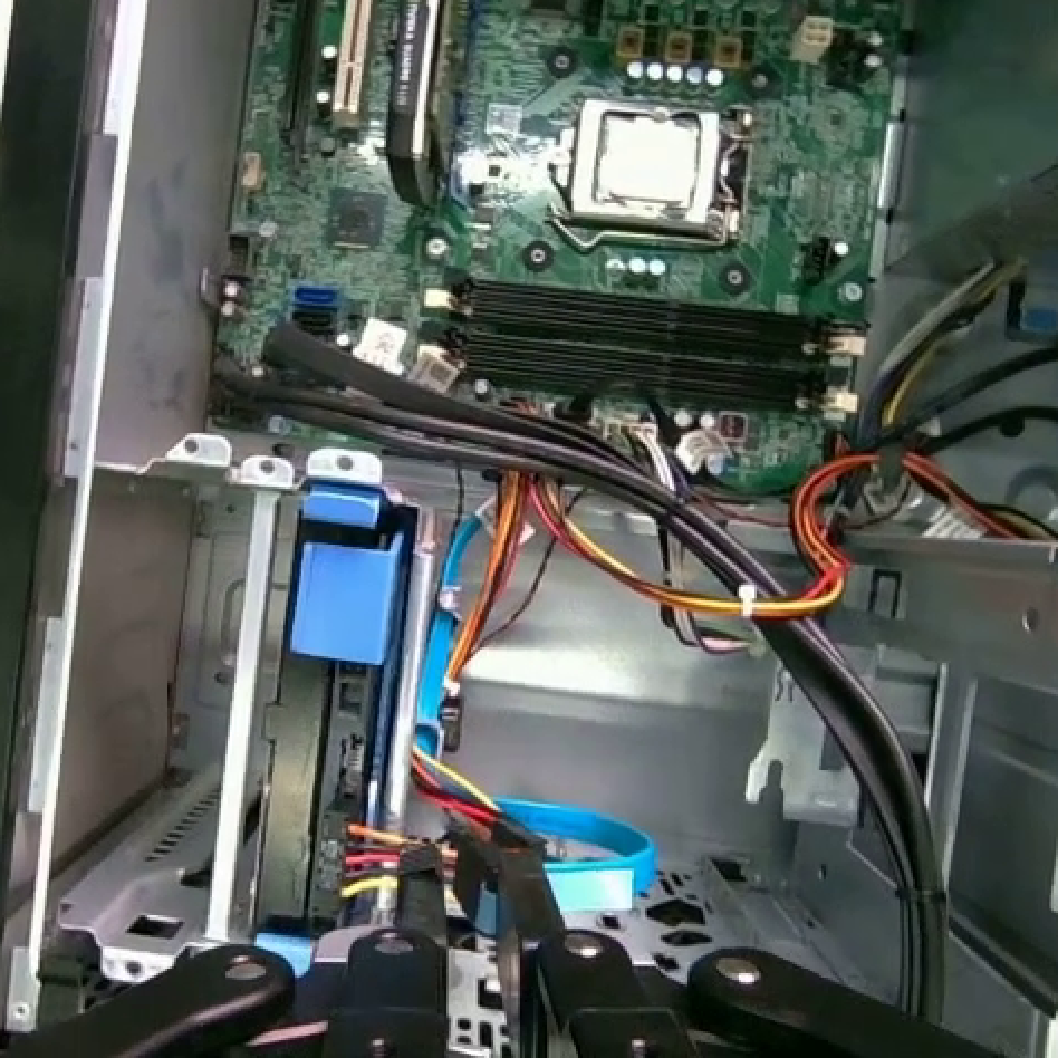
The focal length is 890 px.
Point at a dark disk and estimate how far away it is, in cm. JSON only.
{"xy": [539, 253], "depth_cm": 33.9}
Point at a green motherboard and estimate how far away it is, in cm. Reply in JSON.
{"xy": [782, 70], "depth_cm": 33.4}
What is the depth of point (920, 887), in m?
0.218
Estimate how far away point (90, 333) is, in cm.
19.7
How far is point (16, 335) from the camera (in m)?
0.191
